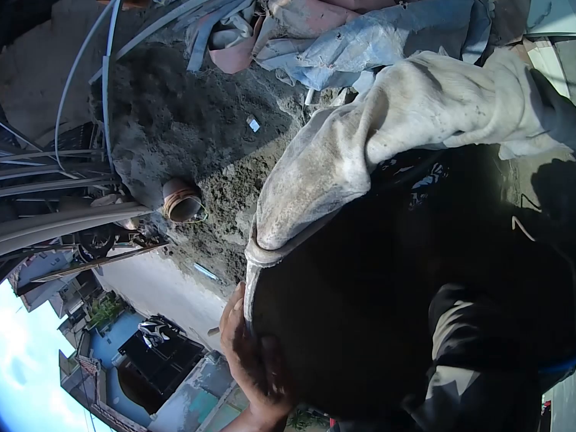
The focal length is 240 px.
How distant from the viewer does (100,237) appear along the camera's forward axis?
2.294m

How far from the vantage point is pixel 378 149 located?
0.306 ft

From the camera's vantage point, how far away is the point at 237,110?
4.300ft

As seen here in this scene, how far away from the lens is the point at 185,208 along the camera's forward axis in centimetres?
180.5

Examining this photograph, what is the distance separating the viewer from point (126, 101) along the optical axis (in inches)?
48.65

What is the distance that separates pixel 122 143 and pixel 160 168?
434 millimetres

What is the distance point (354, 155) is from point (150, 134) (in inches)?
77.76

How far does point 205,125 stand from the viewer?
1.500 m

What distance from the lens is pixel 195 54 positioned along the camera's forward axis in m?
0.614

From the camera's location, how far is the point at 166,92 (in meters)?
1.383

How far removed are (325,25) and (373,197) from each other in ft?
1.404

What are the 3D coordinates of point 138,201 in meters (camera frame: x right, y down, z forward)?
(-1.442, -0.135, 1.949)

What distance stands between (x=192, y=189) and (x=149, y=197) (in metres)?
0.580

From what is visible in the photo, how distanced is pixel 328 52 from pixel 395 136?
18.70 inches

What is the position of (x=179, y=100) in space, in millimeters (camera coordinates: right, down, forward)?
(-798, -828, 1437)

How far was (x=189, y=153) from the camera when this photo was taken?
1726 mm

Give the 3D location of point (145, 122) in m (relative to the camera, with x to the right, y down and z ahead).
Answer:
(-1.116, -0.720, 1.492)
